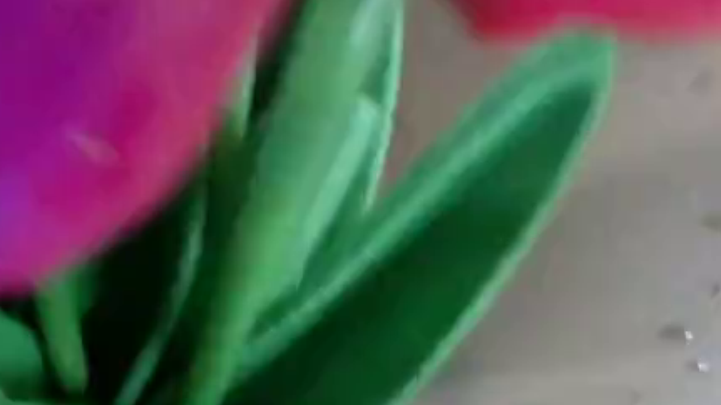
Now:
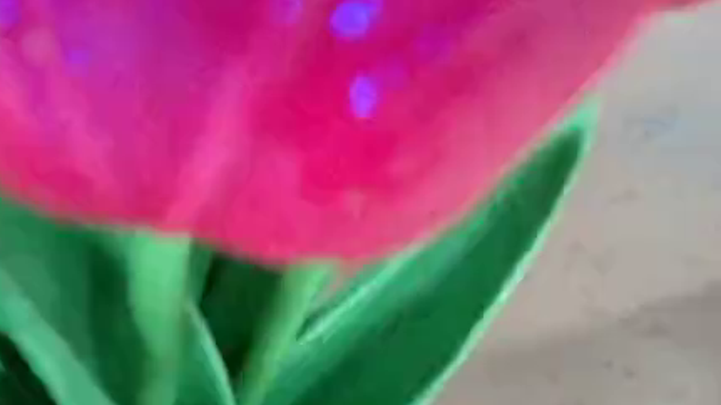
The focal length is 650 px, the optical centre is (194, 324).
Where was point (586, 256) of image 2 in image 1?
out of view
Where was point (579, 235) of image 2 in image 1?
out of view
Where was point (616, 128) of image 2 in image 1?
out of view
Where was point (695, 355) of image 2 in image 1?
out of view
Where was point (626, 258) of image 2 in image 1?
out of view
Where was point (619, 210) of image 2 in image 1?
out of view
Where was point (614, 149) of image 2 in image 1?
out of view
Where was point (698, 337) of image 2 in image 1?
out of view
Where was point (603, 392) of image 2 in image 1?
out of view
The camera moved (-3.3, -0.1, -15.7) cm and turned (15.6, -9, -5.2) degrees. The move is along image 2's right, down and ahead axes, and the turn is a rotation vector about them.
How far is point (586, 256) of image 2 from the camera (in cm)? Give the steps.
Same point in image 1: out of view, so can't triangulate
Depth ≈ 22.0 cm
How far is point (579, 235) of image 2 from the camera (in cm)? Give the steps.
Same point in image 1: out of view, so can't triangulate
Depth ≈ 21.8 cm
